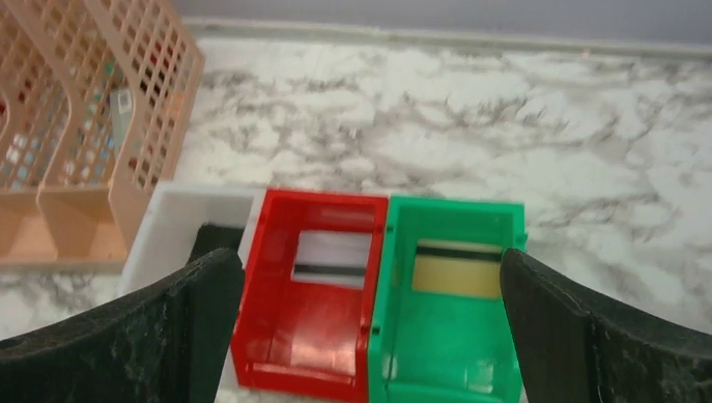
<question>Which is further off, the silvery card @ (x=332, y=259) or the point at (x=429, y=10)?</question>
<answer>Looks like the point at (x=429, y=10).</answer>
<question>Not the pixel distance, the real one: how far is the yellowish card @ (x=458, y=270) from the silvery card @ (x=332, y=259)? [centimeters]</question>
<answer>Somewhere around 13.0 centimeters.</answer>
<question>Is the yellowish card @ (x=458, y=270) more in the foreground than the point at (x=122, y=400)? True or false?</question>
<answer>false</answer>
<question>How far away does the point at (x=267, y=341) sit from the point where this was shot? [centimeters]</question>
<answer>Maybe 43.5 centimeters.</answer>
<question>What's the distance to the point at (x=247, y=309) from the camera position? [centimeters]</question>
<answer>That's 39.7 centimeters.</answer>
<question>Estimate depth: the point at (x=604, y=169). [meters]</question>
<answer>The depth is 0.466 meters.</answer>
